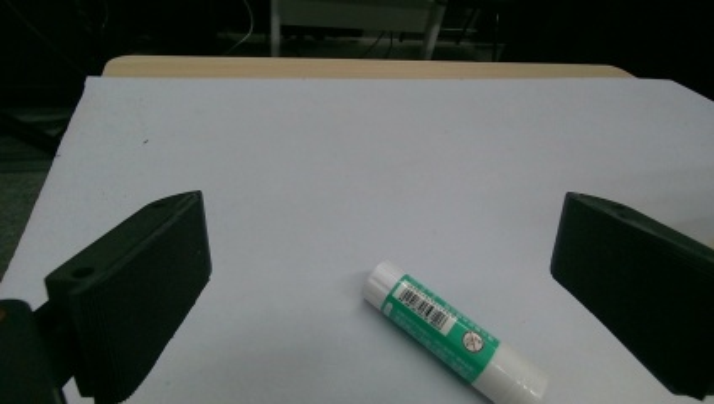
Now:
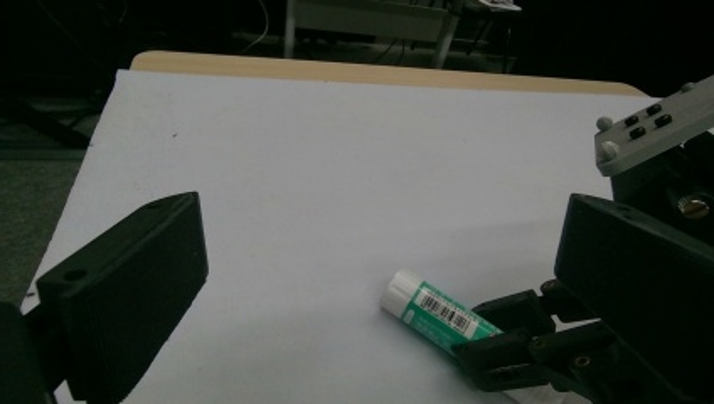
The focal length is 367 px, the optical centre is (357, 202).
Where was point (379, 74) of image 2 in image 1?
[360, 68]
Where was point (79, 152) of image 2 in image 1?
hidden
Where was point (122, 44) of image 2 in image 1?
[106, 50]
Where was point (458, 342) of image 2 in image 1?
[435, 338]
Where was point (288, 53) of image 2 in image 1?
[275, 51]
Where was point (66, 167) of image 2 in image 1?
hidden
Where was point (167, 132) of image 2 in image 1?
[138, 138]
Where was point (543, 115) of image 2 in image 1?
[528, 102]
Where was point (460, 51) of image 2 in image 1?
[449, 41]
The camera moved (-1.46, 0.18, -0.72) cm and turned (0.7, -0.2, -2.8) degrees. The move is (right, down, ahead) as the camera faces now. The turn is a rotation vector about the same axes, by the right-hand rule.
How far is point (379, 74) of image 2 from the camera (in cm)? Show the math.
Same point in image 1: (360, 68)
Lens distortion: small
With the camera's turn undone = (360, 68) rotated by (-0.7, 0.2, 2.8) degrees = (368, 73)
Disparity in x = 368 - 379 = -11 px
Pixels from centre = 368 - 357 = 11 px
Depth = (focal length · move right - pixels from centre · move ahead) / disparity = (367 · (-1.46) - 11 · (-0.72)) / (-11) = (-535.82 - (-7.92)) / (-11) = -527.9 / (-11) = 48.0 cm
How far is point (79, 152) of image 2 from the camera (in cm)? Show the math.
Same point in image 1: hidden, so can't triangulate
Estimated depth ≈ 116.4 cm
